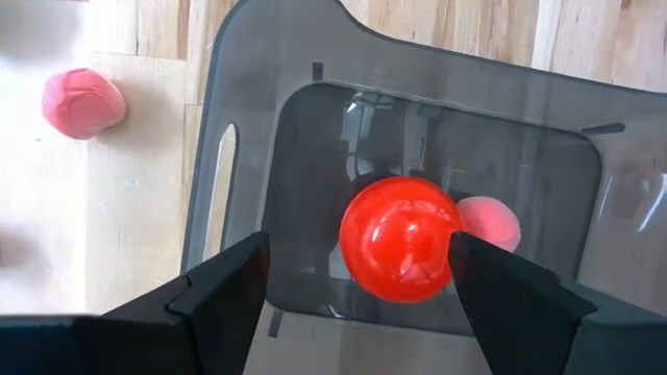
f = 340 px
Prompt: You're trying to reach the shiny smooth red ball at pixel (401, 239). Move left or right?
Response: right

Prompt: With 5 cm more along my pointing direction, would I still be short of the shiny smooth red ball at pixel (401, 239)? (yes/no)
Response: no

